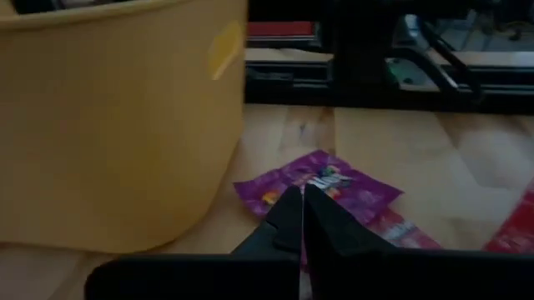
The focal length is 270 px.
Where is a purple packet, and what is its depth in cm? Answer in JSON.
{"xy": [364, 195], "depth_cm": 16.3}
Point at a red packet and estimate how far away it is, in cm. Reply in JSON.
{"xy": [512, 240], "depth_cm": 14.1}
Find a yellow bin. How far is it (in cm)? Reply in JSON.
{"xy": [121, 72], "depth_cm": 7.8}
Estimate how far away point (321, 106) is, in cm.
26.8
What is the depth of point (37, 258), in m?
0.146
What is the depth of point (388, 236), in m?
0.144
